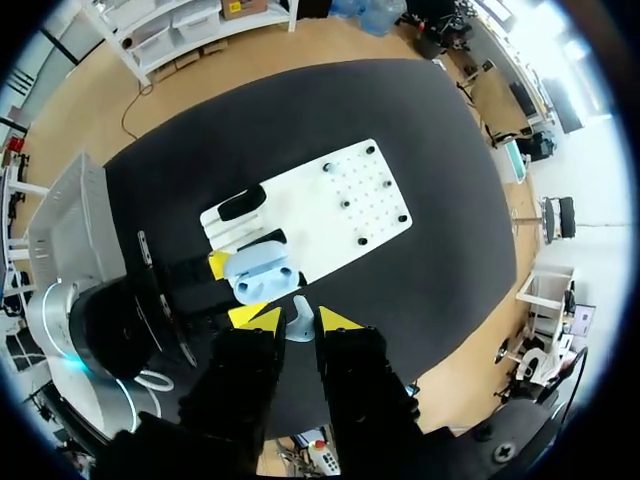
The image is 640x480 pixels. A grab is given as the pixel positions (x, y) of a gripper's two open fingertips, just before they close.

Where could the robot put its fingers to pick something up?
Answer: [[217, 215], [267, 189]]

